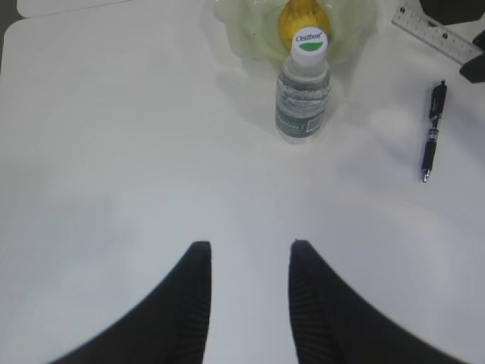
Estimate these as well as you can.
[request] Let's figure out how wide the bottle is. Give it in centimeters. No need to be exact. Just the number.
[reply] 6
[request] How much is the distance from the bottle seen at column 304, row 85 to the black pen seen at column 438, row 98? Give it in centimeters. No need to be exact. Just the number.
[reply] 23
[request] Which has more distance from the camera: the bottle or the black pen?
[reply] black pen
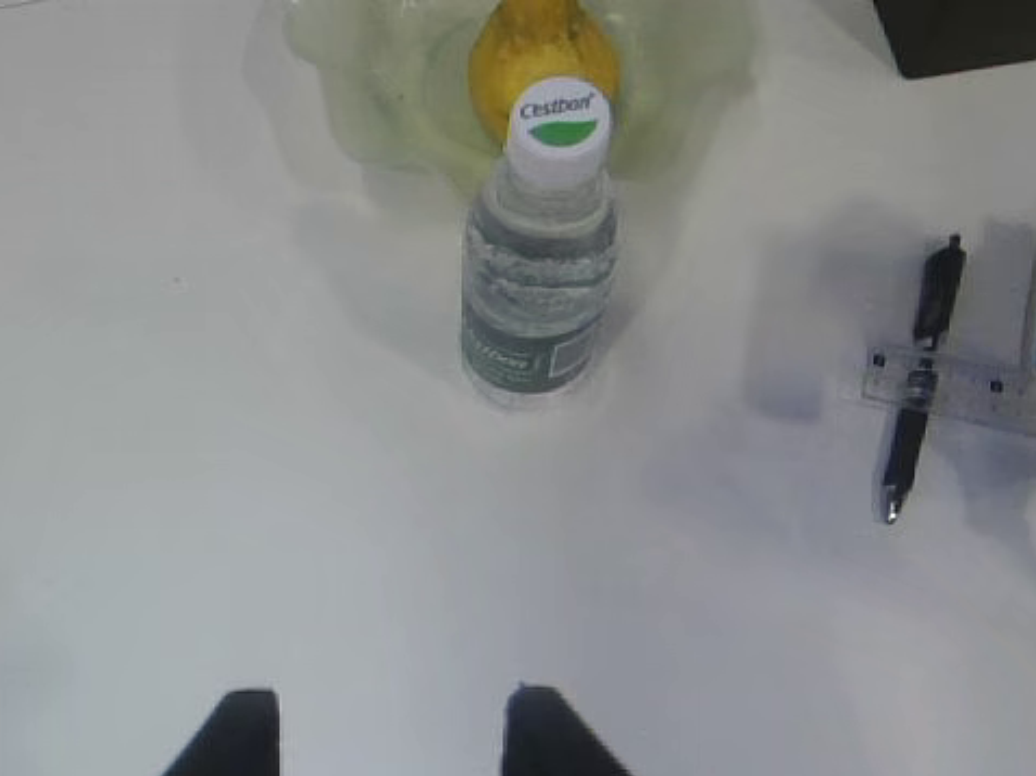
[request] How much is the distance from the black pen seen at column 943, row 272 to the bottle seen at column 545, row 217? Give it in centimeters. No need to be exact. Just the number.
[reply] 24
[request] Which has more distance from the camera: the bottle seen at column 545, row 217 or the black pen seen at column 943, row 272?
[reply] black pen
